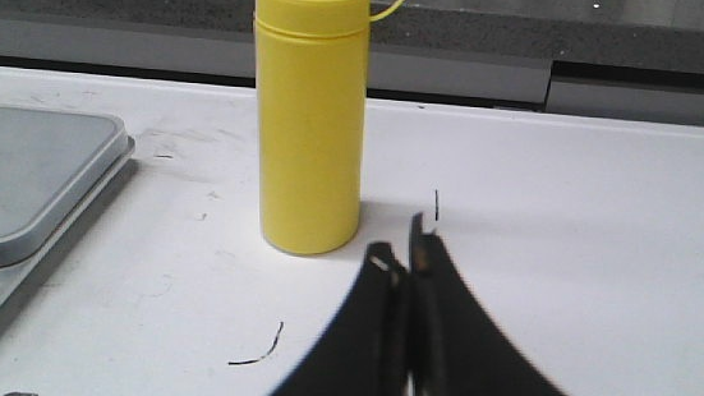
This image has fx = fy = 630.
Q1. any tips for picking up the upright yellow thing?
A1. Close the fingers around the middle of its straight side with a gentle, even grip and lift it straight up so it doesn't tip.

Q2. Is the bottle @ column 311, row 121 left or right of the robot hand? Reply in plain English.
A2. For alignment with the bottle @ column 311, row 121, the direction of travel is left.

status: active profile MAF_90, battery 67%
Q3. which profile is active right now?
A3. The active profile is MAF_90.

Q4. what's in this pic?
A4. A yellow cylindrical container stands on a marked-up white surface, with a grey flat object at the left and dark gripper fingers in front.

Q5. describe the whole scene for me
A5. A white tabletop with a few dark marks and scuffs has a yellow cylinder standing on it, its top cut off by the frame. A flat grey object with rounded corners is partly in view on the left. Blurry dark gripper fingers poke up from the bottom, and a grey ledge runs along the back.

